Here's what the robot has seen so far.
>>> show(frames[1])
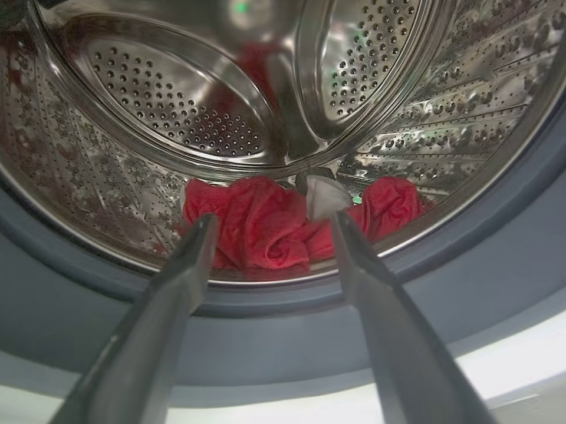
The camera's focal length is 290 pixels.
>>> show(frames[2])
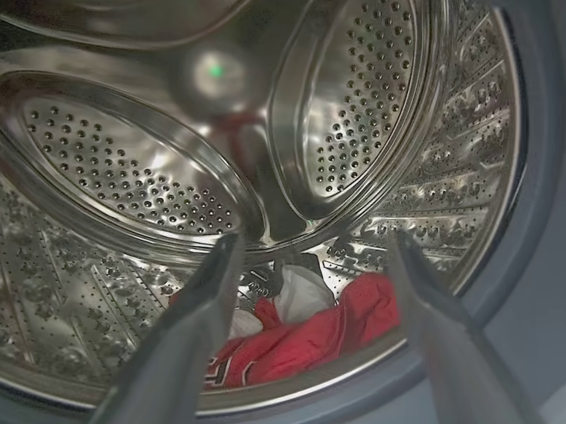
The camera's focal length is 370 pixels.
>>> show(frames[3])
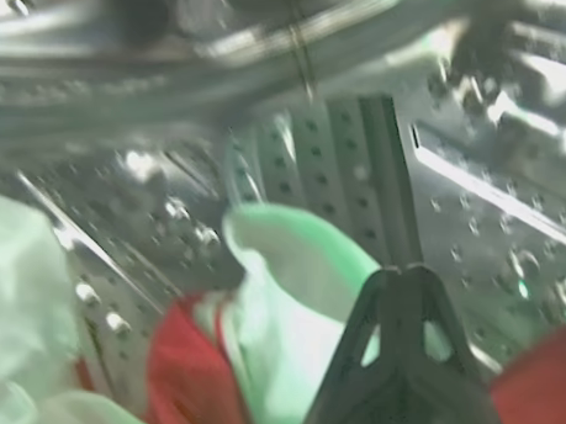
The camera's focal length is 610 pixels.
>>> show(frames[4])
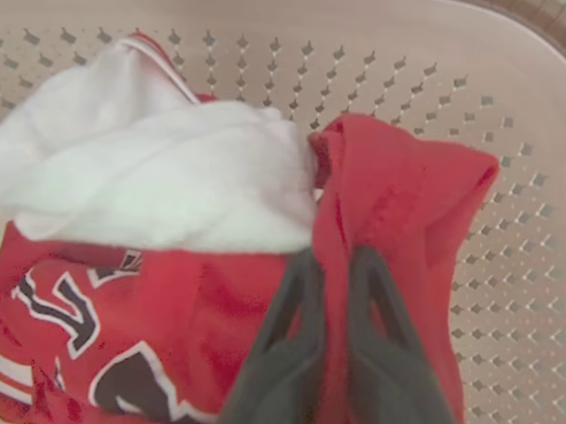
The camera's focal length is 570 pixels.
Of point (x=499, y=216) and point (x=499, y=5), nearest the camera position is point (x=499, y=5).
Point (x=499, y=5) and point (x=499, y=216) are 4.0 inches apart.
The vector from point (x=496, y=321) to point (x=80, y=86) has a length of 8.0 inches.
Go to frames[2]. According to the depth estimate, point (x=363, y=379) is 10.0 inches from the camera.
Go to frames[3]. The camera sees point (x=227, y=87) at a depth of 10.4 inches.
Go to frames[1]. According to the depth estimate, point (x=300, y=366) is 8.1 inches from the camera.
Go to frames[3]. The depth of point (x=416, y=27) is 9.5 inches.
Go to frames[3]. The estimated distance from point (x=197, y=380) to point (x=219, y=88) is 5.1 inches.
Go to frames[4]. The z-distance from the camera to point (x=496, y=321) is 10.2 inches.
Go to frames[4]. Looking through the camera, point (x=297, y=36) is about 8.7 inches away.
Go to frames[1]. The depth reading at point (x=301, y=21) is 16.0 inches.
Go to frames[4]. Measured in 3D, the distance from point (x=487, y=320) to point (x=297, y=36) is 6.3 inches.
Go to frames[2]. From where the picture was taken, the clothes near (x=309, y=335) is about 13.3 inches away.
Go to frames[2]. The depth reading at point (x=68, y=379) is 9.6 inches.
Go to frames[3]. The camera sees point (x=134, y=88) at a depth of 10.7 inches.
